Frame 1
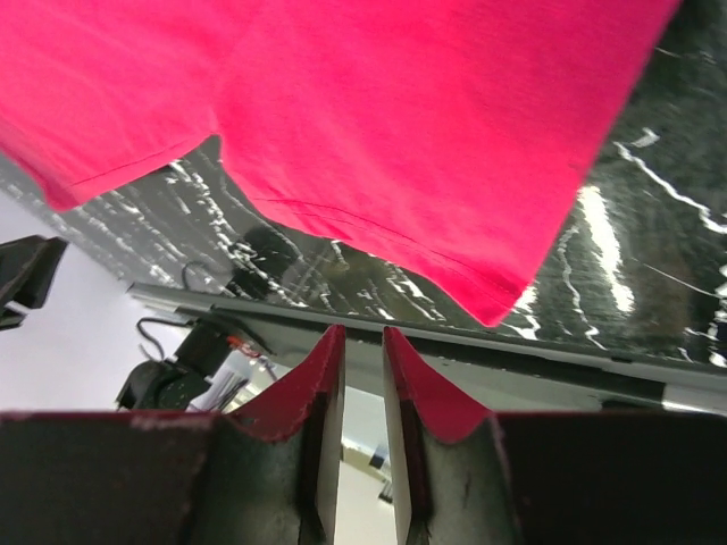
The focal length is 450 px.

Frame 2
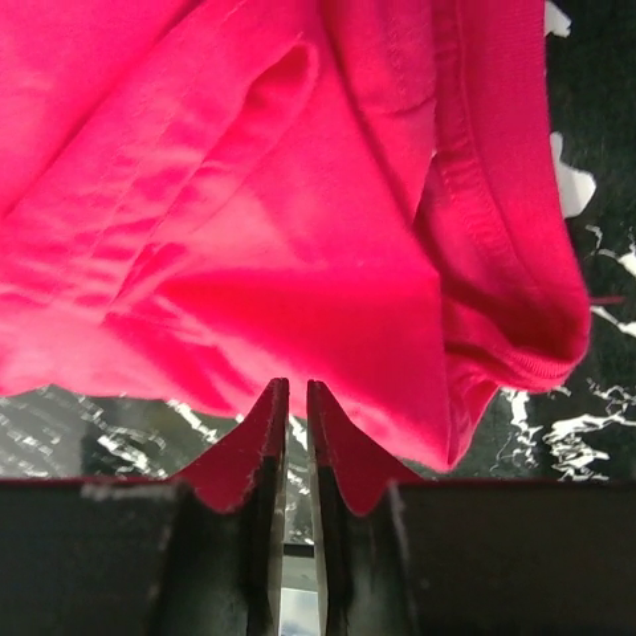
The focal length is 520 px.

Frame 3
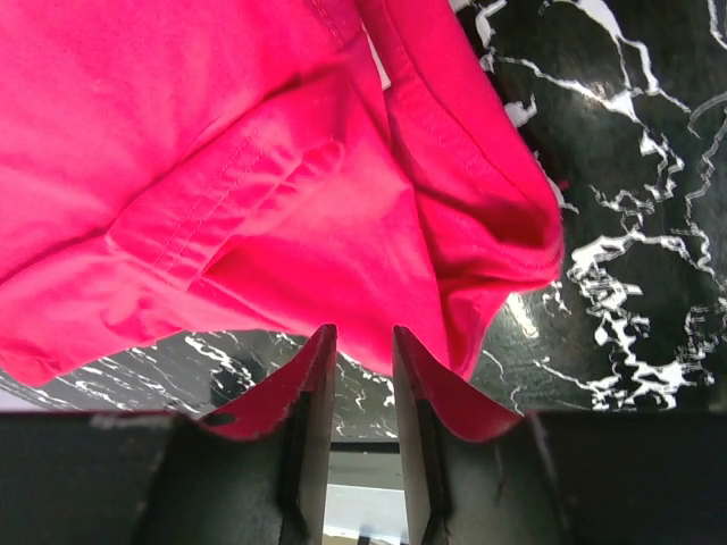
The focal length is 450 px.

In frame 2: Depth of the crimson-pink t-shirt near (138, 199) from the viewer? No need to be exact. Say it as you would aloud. Sixteen centimetres.
